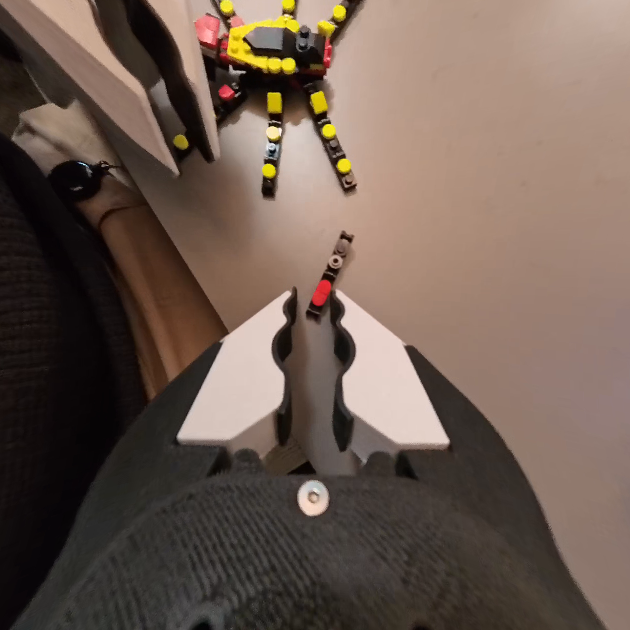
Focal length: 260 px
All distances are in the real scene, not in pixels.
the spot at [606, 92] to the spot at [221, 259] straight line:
10.5 in
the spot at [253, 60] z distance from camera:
6.0 in
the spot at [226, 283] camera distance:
6.4 in
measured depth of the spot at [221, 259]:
6.4 in
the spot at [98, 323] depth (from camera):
6.4 in
